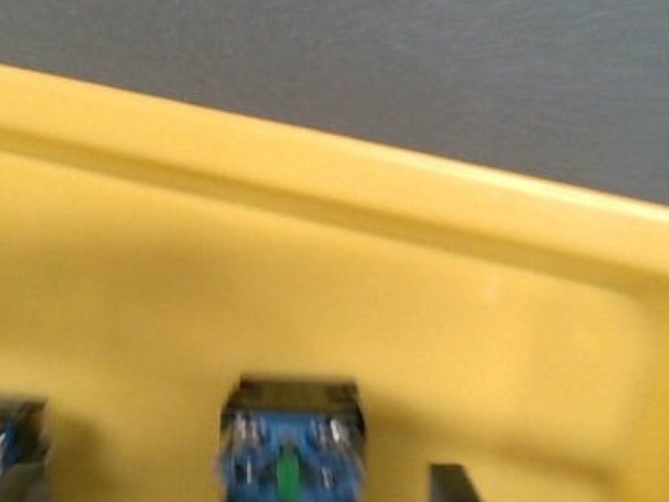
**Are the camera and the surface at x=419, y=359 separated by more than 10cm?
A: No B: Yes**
B: Yes

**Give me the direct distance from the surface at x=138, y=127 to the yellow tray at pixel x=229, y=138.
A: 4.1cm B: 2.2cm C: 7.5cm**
B: 2.2cm

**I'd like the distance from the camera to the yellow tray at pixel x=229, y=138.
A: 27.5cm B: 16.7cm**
B: 16.7cm

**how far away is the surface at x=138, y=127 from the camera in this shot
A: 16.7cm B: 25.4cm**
A: 16.7cm

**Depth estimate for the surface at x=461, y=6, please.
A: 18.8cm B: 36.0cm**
A: 18.8cm

